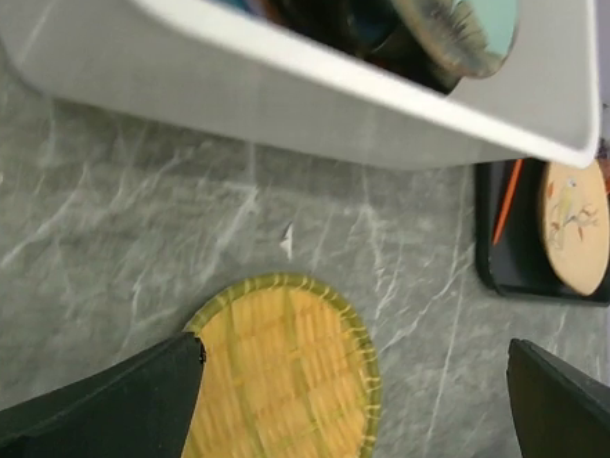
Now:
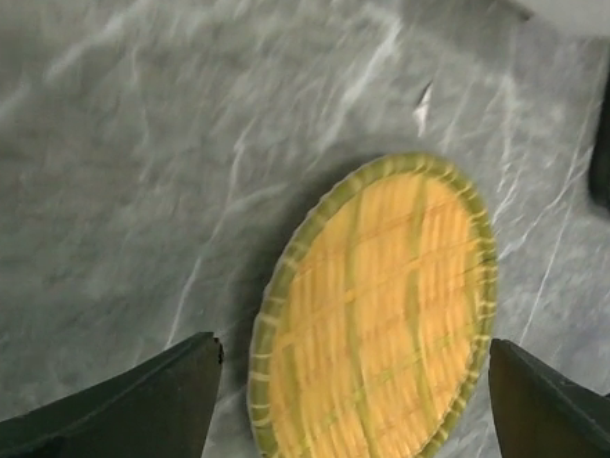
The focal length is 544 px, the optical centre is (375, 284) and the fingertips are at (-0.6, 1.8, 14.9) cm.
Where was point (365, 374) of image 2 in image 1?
[265, 442]
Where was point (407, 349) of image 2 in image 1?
[303, 421]
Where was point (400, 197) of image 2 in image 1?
[268, 305]
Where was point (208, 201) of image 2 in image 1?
[116, 325]
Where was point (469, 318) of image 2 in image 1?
[359, 393]
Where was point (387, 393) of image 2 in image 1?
[289, 457]
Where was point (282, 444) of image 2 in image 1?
out of view
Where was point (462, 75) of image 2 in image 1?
[320, 212]
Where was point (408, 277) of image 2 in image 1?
[292, 364]
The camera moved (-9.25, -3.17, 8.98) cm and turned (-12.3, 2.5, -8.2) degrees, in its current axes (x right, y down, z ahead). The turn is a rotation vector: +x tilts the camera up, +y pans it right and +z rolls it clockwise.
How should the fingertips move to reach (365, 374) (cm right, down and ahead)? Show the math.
In image 1: (265, 442)
Lens distortion: small
With the camera's turn undone = (265, 442) rotated by (12.3, -2.5, 8.2) degrees = (232, 304)
Disparity in x = 232 − 365 = -133 px
Pixels from centre = 232 − 375 = -143 px
Depth = (focal length × move right − pixels from centre × move ahead) / disparity = (544 × (-9.25) − (-143) × 8.98) / (-133) = (-5032 − (-1284.14)) / (-133) = -3747.86 / (-133) = 28.2 cm
Right of the camera = (x − centre x) × depth / focal length = (365 − 375) × 28.2 / 544 = -0.5 cm
Down from the camera = (y − centre y) × depth / focal length = (374 − 284) × 28.2 / 544 = 4.7 cm
Offset = (right, down, depth) − fingertips = (-0.5, 4.7, 28.2) − (-0.6, 1.8, 14.9) = (0.1, 2.9, 13.3) cm
If I closed now, would that point be between the fingertips? no
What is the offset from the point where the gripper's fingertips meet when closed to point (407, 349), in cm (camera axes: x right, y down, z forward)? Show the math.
In image 1: (303, 421)
Lens distortion: small
With the camera's turn undone = (303, 421) rotated by (12.3, -2.5, 8.2) degrees = (271, 289)
Disparity in x = 271 − 407 = -136 px
Pixels from centre = 271 − 375 = -104 px
Depth = (focal length × move right − pixels from centre × move ahead) / disparity = (544 × (-9.25) − (-104) × 8.98) / (-136) = (-5032 − (-933.92)) / (-136) = -4098.08 / (-136) = 30.1 cm
Right of the camera = (x − centre x) × depth / focal length = (407 − 375) × 30.1 / 544 = 1.8 cm
Down from the camera = (y − centre y) × depth / focal length = (349 − 284) × 30.1 / 544 = 3.6 cm
Offset = (right, down, depth) − fingertips = (1.8, 3.6, 30.1) − (-0.6, 1.8, 14.9) = (2.4, 1.8, 15.2) cm
If I closed now, would that point be between the fingertips? no
